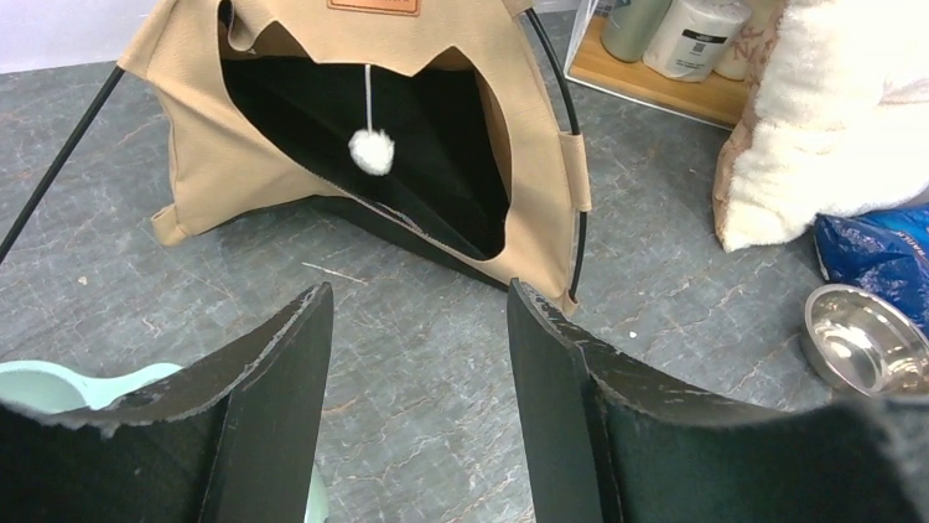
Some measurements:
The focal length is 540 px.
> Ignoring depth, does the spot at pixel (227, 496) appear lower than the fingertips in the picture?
Yes.
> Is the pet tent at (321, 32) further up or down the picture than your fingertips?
Up.
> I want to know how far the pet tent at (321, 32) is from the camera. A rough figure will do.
37 centimetres.
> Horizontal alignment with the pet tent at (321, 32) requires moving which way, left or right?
Left.
